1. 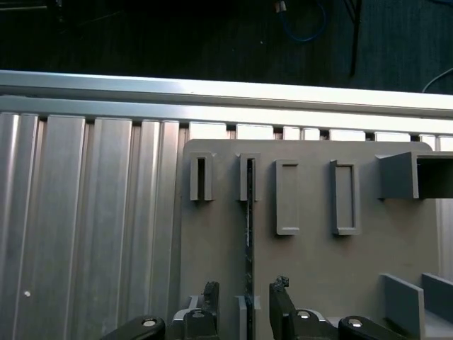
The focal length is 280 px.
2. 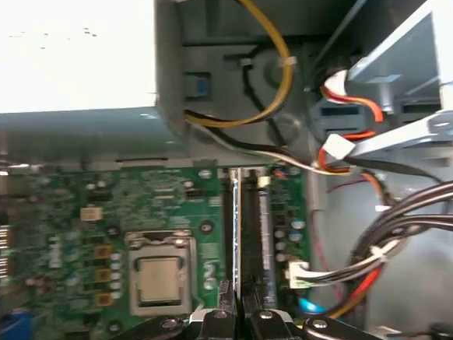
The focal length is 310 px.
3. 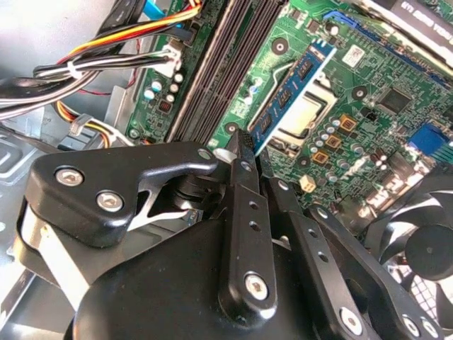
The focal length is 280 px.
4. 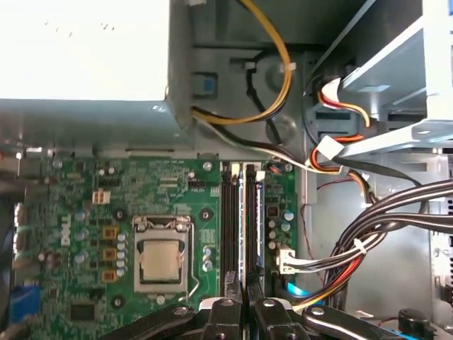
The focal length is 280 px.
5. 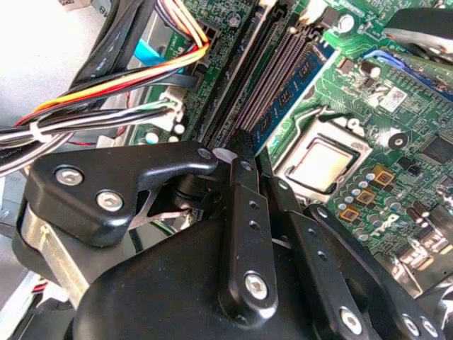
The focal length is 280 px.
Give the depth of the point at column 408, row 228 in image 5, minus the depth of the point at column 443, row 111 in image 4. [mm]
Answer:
114 mm
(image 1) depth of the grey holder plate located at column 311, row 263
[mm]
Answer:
~222 mm
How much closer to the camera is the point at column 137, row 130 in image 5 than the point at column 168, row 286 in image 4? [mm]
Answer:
60 mm
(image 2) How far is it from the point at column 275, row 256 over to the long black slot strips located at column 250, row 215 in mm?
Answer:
~37 mm
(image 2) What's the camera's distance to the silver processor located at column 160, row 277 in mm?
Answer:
~238 mm
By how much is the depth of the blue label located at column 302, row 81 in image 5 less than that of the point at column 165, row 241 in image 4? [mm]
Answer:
103 mm
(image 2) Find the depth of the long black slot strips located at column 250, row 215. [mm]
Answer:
~244 mm
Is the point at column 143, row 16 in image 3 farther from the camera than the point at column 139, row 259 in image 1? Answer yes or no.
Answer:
no
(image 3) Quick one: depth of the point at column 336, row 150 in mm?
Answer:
~252 mm
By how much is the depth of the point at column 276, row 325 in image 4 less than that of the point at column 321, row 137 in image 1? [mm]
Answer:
159 mm
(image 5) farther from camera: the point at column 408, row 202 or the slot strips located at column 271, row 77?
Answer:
the point at column 408, row 202
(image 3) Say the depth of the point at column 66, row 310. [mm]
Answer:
~220 mm
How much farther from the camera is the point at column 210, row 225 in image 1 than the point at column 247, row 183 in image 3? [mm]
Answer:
108 mm
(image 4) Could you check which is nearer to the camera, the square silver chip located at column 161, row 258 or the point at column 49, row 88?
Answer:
the point at column 49, row 88
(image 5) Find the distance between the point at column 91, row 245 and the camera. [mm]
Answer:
~71 mm
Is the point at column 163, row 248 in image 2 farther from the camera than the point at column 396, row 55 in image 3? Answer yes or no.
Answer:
yes
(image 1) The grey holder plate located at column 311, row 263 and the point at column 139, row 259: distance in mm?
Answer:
~138 mm
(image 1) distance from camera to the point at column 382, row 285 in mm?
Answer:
~221 mm
